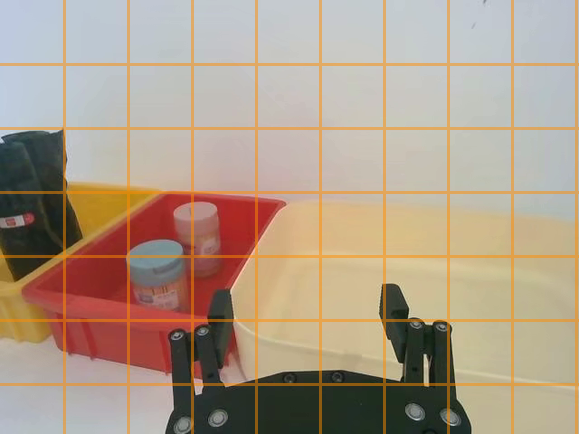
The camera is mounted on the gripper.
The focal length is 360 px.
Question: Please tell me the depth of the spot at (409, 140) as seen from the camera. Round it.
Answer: ~48 cm

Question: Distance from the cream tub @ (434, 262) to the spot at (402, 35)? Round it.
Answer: ~28 cm

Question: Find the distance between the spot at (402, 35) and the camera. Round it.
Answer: ~43 cm

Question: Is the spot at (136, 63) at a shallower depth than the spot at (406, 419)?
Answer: no

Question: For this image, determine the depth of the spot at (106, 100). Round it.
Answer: ~54 cm

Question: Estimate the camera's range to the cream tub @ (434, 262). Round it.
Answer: ~46 cm

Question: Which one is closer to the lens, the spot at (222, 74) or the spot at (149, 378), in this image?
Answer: the spot at (149, 378)

